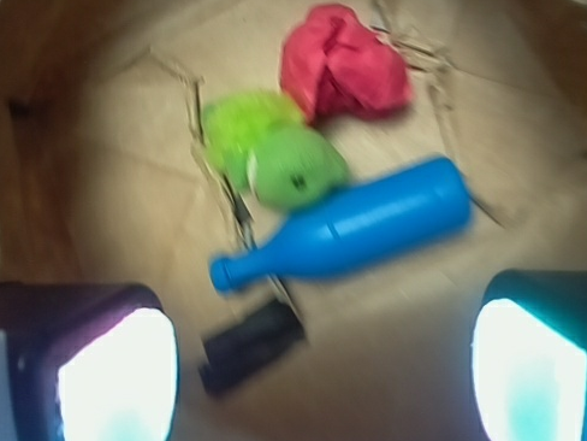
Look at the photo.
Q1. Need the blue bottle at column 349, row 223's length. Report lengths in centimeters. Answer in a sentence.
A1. The longest visible dimension of the blue bottle at column 349, row 223 is 11.0 centimeters.

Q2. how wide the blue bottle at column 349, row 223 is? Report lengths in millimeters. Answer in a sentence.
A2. In reality, the blue bottle at column 349, row 223 is 31 millimeters wide.

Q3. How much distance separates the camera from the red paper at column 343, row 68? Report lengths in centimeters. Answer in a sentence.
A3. The red paper at column 343, row 68 appears at a camera distance of 15.1 centimeters.

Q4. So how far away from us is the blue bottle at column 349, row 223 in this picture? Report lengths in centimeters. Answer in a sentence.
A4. In this image, the depth of the blue bottle at column 349, row 223 is roughly 15.4 centimeters.

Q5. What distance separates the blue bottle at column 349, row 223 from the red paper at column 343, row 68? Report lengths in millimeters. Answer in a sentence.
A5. The direct distance between the blue bottle at column 349, row 223 and the red paper at column 343, row 68 works out to 59 millimeters.

